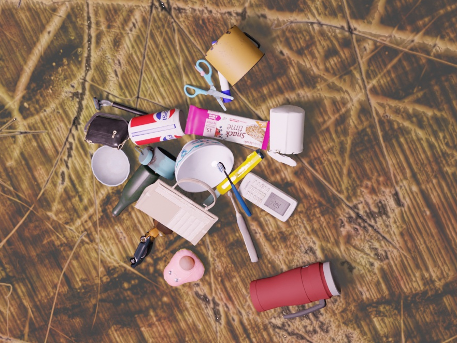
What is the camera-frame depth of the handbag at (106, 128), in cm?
117.8
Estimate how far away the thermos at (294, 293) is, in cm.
111.6
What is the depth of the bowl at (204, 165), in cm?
112.0
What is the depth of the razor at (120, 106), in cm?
119.3
